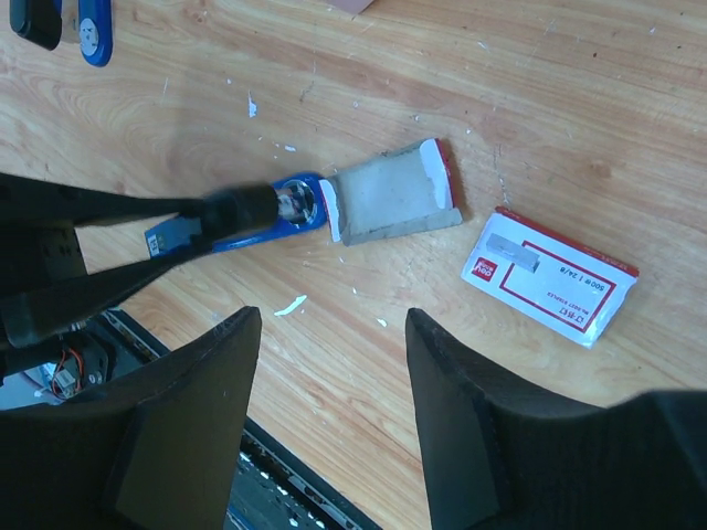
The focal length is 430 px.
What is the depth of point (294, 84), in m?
0.268
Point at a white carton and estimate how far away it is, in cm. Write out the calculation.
Pixel: (560, 282)
Edges: (528, 315), (568, 238)
Apparent span = sqrt((568 - 528)^2 + (315 - 238)^2) = 87 px
Actual span: about 4.0 cm
Distance from the camera = focal length * actual span / apparent span = 430 * 4.0 / 87 = 19.8 cm
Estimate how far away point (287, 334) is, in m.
0.307
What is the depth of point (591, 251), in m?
0.193
